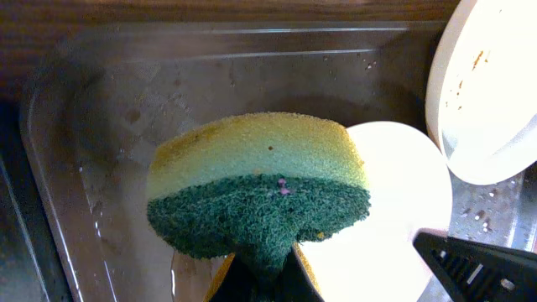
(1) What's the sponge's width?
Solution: The span of the sponge from edge to edge is 4.0 cm.
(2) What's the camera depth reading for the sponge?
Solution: The sponge appears at a camera distance of 6.1 cm.
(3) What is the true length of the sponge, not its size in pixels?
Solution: The real-world length of the sponge comes to approximately 5.6 cm.
